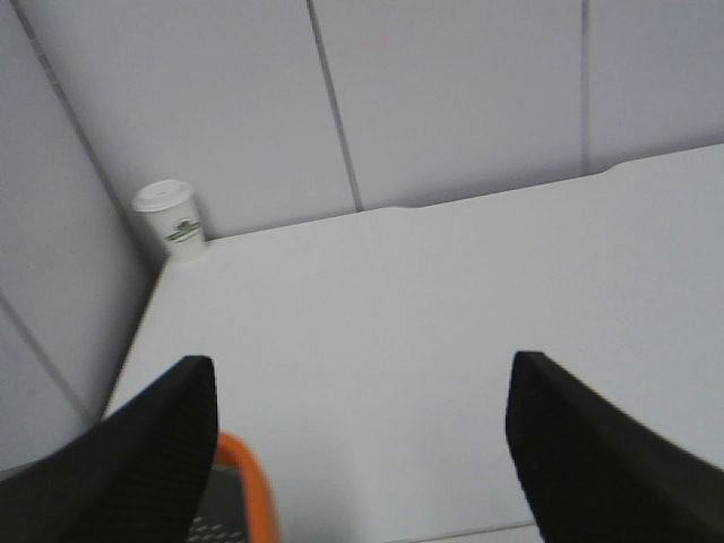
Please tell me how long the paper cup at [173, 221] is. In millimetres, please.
It measures roughly 138 mm.

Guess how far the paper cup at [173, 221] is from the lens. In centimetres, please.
The paper cup at [173, 221] sits about 91.2 cm away.

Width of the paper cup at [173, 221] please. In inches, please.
It measures about 3.2 in.

